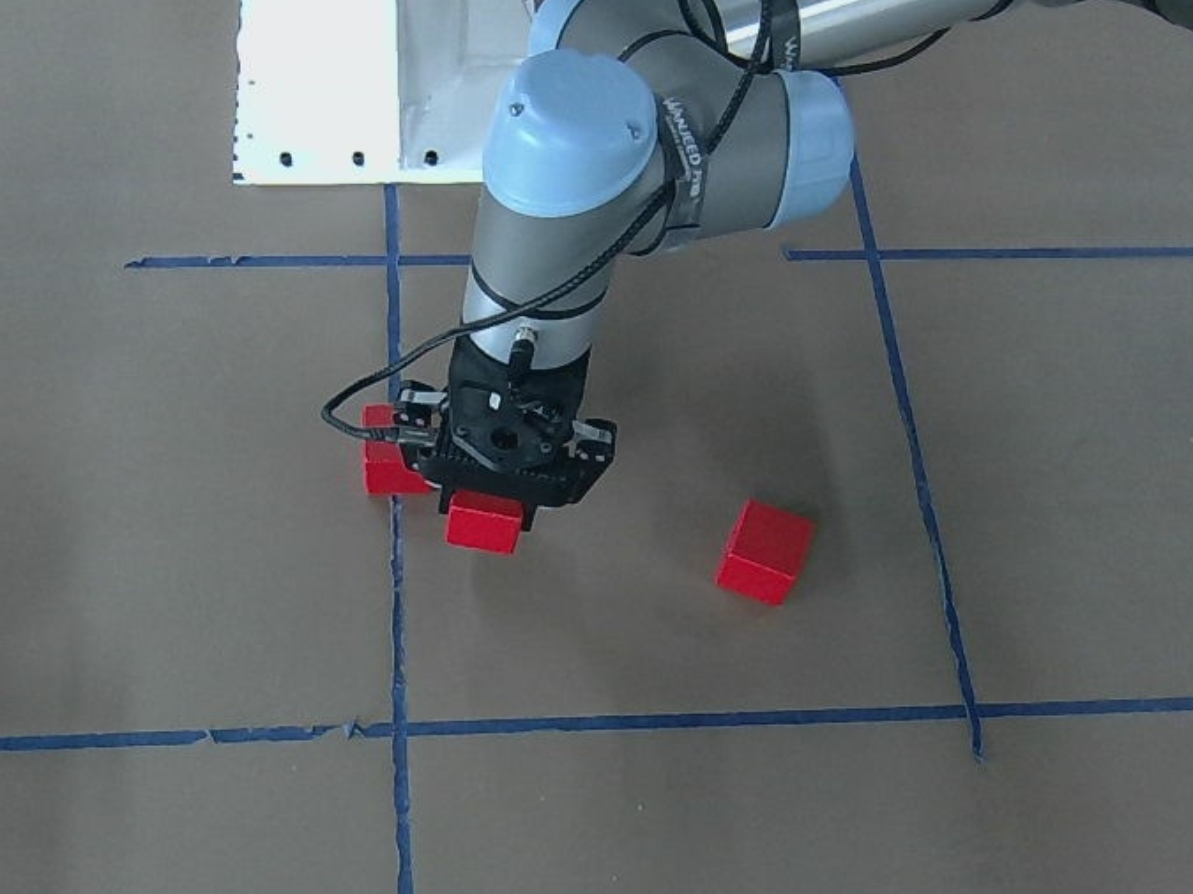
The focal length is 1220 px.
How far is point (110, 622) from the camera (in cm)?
85.5
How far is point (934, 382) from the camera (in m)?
0.970
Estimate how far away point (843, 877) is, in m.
0.807
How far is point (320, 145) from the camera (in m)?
1.020
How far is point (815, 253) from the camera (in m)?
1.018
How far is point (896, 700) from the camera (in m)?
0.855
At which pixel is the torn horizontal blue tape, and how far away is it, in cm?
(73, 741), 82.0 cm
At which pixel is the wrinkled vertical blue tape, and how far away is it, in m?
(884, 318), 0.997 m
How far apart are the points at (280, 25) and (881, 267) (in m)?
0.542
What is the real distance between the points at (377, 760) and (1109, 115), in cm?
87.4
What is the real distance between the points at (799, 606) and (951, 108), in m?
0.522
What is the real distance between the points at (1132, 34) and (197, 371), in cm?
91.6
